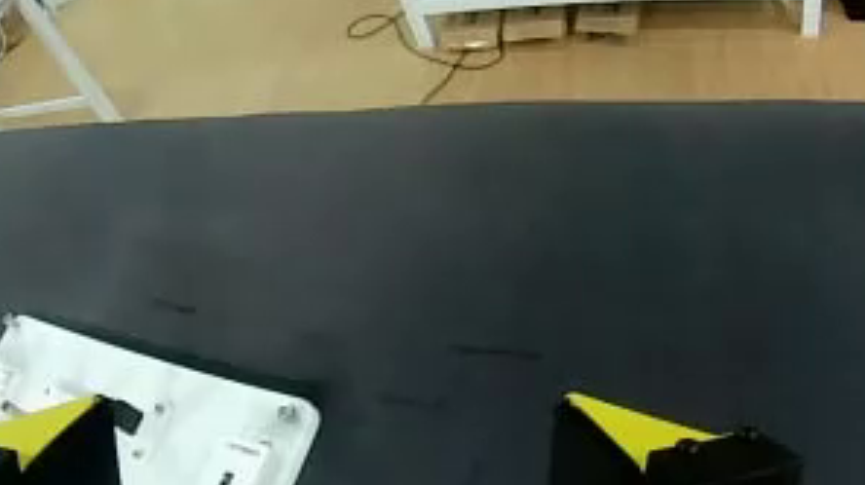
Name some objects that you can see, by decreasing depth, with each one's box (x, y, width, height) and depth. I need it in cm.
cardboard box: [432, 12, 71, 41], 167.6 cm
cardboard box: [503, 6, 64, 38], 155.7 cm
cardboard box: [573, 3, 67, 35], 145.1 cm

